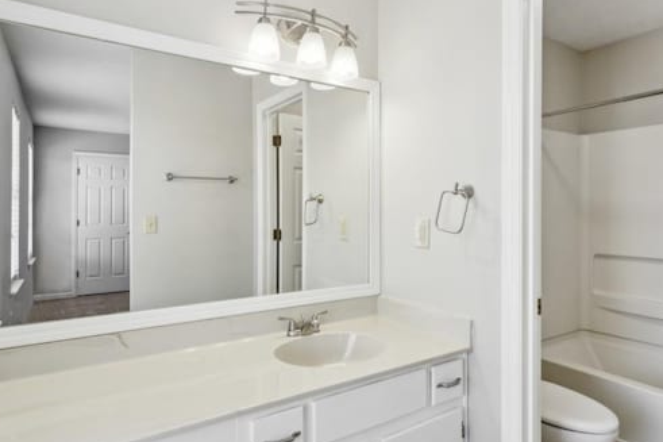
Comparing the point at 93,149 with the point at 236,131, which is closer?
the point at 93,149

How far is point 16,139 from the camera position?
50.6 inches

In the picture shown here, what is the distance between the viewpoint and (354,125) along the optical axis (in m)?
1.96

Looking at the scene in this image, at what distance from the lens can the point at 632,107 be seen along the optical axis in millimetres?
2683

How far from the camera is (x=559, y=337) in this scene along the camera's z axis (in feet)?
8.82

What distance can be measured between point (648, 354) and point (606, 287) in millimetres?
449

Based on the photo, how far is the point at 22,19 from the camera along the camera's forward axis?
47.3 inches

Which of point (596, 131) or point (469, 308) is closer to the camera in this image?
point (469, 308)

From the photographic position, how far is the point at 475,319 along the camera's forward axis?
154 centimetres

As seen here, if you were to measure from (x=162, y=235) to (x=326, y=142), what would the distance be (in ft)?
2.80

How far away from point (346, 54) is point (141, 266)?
1.19 meters

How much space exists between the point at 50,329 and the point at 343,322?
1.12m

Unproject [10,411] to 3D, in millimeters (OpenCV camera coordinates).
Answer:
(-831, 492, 1036)

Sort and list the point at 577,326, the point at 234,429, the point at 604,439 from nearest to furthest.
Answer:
the point at 234,429 < the point at 604,439 < the point at 577,326

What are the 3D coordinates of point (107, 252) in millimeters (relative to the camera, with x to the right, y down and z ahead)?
(-775, 107, 1386)

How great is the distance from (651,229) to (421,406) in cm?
211

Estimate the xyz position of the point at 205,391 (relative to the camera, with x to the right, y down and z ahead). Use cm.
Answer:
(-36, 49, 116)

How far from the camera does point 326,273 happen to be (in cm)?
189

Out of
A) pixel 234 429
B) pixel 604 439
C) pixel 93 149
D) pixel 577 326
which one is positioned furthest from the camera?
pixel 577 326

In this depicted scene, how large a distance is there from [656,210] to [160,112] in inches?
113

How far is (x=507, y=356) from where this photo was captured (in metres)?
1.42

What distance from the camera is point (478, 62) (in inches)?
59.7

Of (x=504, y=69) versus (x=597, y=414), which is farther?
(x=597, y=414)
